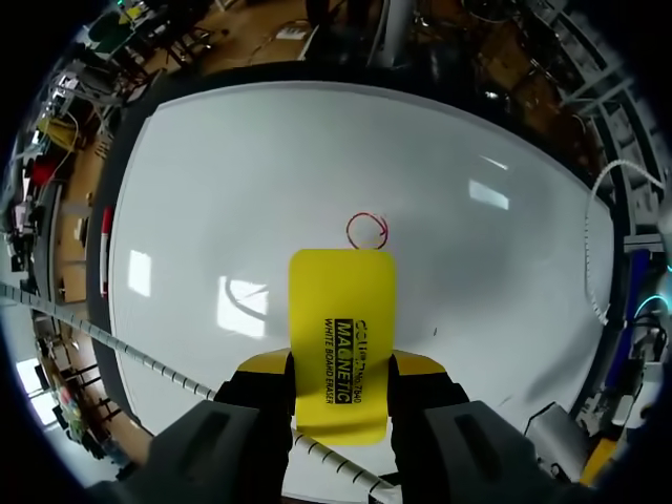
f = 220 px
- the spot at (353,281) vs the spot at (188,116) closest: spot at (353,281)
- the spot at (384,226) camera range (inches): 7.4
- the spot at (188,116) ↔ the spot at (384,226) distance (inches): 11.4
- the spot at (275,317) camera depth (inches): 7.5
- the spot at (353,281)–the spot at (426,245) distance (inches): 4.7
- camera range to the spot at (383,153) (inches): 7.4
